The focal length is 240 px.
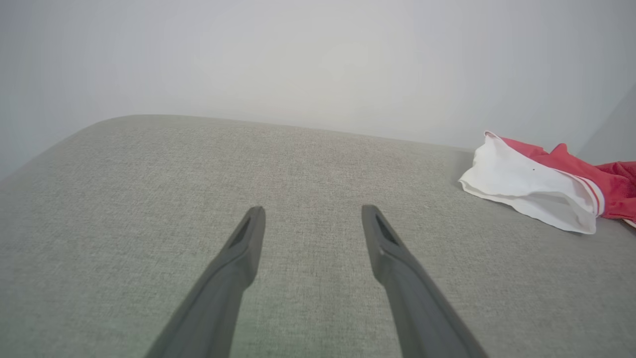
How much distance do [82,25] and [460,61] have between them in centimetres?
73.8

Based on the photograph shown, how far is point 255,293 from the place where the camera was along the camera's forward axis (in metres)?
0.157

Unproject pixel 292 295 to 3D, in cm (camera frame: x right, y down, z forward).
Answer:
(-1.5, 8.0, 15.7)

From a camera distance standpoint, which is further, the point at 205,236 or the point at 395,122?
the point at 395,122

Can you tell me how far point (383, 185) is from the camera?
10.09 inches

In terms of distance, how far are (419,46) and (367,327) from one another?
47.6 cm

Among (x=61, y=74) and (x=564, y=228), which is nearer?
(x=564, y=228)

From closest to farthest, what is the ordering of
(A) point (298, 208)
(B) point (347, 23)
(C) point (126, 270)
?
(C) point (126, 270)
(A) point (298, 208)
(B) point (347, 23)

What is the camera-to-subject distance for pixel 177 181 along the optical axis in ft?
0.779

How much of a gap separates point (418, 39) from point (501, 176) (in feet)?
1.003

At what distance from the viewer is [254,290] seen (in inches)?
6.23

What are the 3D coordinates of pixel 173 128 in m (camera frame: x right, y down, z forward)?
(-0.200, -0.062, 0.339)

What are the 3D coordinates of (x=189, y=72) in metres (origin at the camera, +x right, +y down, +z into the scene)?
(-0.260, -0.205, 0.495)

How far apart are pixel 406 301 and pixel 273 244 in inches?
5.35

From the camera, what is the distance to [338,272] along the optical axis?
17.2 cm

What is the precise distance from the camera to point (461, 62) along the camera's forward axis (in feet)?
1.516

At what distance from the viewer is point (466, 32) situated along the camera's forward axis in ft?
1.414

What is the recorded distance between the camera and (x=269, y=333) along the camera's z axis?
140mm

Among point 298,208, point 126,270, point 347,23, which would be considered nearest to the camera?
point 126,270

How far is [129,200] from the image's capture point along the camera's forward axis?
0.214m

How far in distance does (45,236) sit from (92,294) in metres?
0.080

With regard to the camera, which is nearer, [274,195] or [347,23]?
[274,195]

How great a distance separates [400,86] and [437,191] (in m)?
0.311
